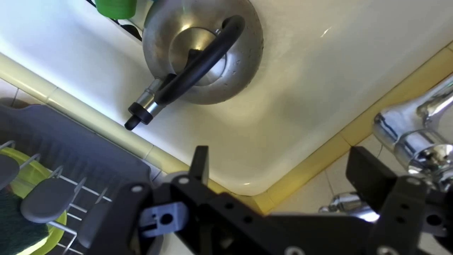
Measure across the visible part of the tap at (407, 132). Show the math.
True size ~ 4.3 cm
Edges: (373, 132), (437, 132)
Size in pixels = 437 - 373 = 64 px
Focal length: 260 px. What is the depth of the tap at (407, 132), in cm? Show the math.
Distance from the camera = focal length * true size / size in pixels = 260 * 4.3 / 64 = 17.5 cm
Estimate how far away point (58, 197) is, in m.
0.291
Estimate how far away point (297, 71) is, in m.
0.471
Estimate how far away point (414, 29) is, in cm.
31.7
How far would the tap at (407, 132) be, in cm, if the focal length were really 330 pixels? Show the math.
Distance from the camera = focal length * true size / size in pixels = 330 * 4.3 / 64 = 22.2 cm
